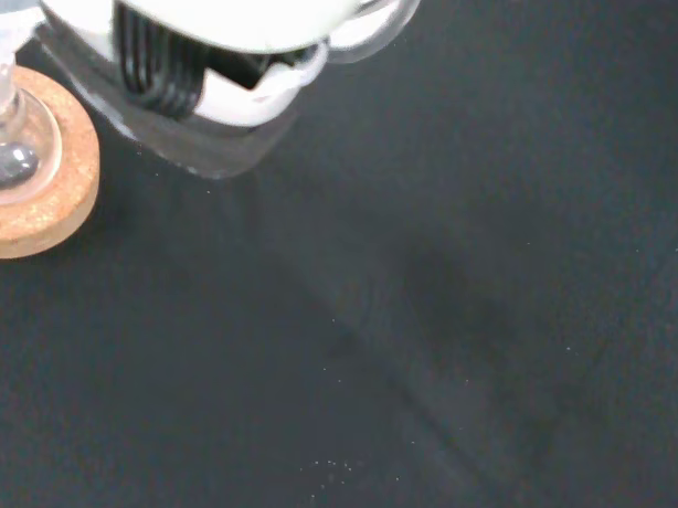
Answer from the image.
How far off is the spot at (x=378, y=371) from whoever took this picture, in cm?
About 34 centimeters.

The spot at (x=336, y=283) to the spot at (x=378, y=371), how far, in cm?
About 5 centimeters.

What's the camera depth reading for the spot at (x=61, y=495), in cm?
About 27 centimeters.

